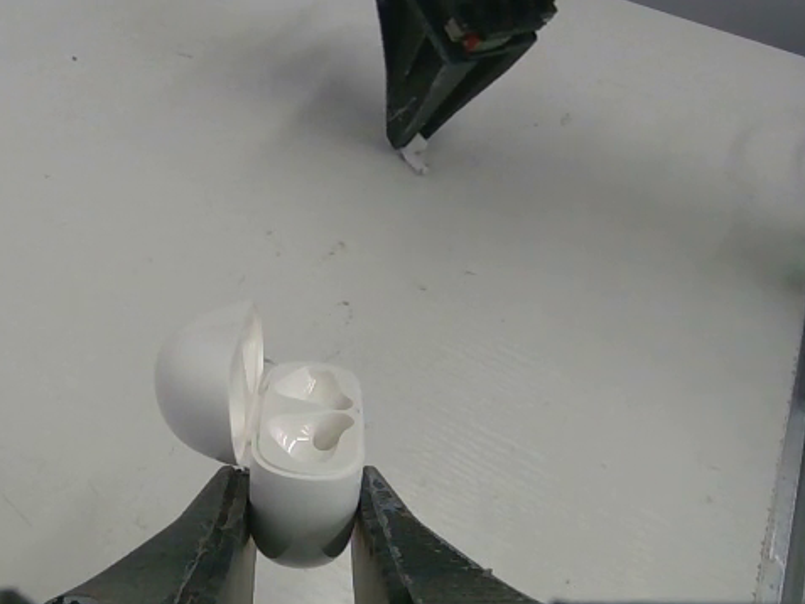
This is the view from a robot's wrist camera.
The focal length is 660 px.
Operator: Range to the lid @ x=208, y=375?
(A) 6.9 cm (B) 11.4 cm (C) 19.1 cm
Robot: (B) 11.4 cm
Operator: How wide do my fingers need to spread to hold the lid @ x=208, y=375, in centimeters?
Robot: 1.9 cm
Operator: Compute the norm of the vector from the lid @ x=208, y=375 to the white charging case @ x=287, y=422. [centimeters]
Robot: 1.9 cm
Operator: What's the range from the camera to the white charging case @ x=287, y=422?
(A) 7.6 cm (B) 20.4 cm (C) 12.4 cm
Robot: (C) 12.4 cm
